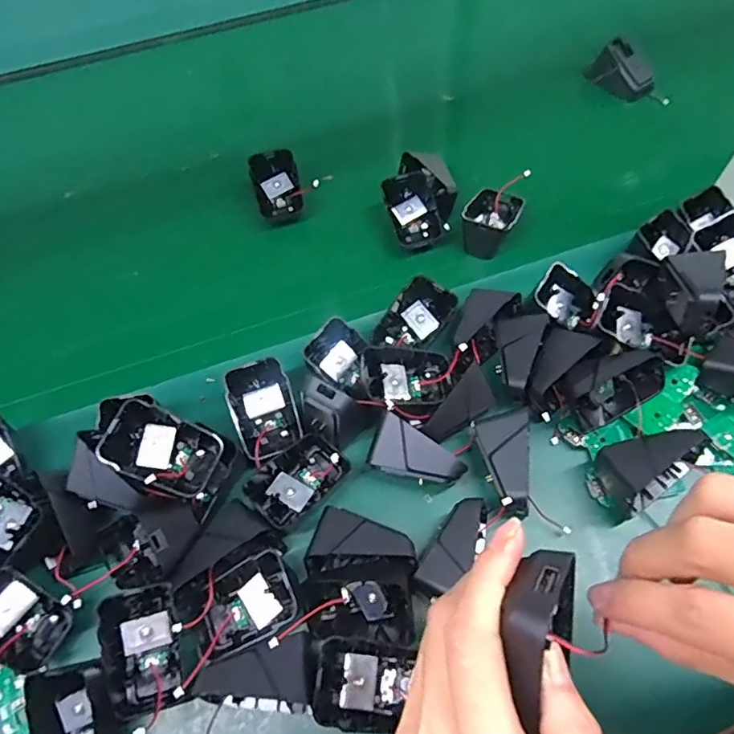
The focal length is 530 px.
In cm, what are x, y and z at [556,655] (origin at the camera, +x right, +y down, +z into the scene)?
(6.6, 10.0, 18.4)

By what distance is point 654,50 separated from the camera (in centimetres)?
58.9

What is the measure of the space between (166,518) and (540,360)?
0.911ft

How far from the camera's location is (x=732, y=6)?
52.4cm

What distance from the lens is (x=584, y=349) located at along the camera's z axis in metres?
0.393

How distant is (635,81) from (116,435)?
62.3cm

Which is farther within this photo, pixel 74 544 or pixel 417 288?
pixel 417 288

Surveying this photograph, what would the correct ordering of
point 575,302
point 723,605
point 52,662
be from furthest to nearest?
point 575,302 → point 52,662 → point 723,605

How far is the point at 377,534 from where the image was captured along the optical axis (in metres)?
0.335

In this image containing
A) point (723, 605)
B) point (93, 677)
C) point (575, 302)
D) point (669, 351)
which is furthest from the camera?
point (575, 302)

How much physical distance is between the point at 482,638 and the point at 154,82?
68.8cm

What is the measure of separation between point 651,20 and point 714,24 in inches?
2.53

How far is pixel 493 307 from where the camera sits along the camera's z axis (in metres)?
0.416

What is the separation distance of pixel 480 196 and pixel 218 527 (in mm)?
375

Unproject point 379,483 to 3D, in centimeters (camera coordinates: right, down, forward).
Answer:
(0.9, 8.4, 38.2)

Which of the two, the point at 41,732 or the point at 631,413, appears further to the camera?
the point at 631,413

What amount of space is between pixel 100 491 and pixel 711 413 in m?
0.432

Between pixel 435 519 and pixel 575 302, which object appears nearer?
pixel 435 519

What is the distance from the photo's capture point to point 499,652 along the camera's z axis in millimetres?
170

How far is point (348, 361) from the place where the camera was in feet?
1.353

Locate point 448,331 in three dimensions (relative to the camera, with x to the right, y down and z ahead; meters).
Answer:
(0.063, -0.028, 0.414)

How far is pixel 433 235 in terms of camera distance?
1.631 ft

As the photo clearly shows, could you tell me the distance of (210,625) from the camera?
1.110ft
